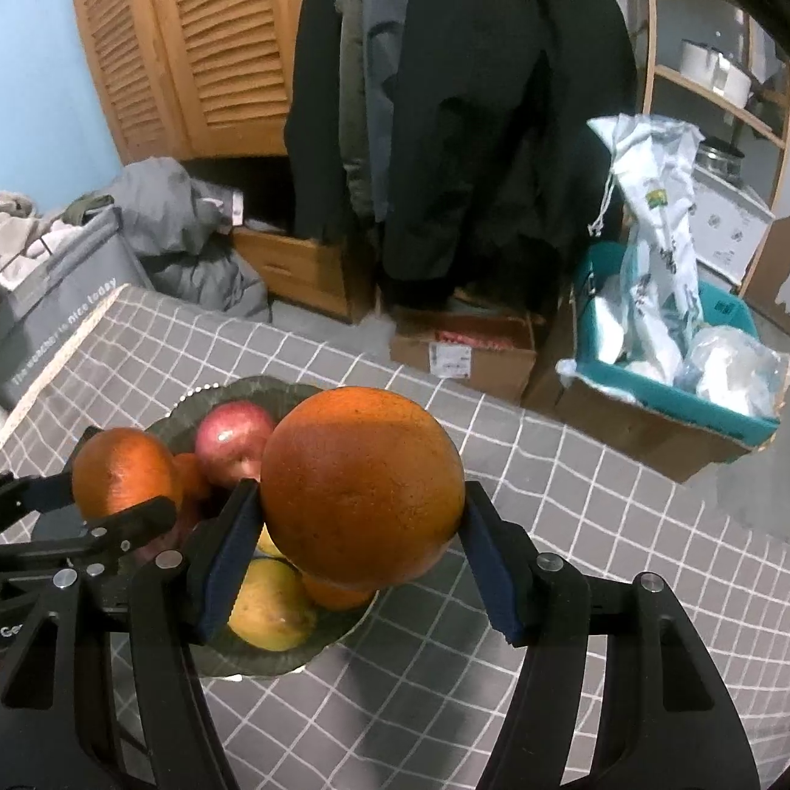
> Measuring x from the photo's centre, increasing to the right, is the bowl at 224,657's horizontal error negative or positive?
negative
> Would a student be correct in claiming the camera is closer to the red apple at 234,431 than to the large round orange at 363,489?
no
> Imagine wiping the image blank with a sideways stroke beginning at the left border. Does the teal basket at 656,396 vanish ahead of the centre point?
no
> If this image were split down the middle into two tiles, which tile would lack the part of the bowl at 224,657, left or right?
right
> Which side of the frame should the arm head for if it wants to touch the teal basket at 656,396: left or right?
right
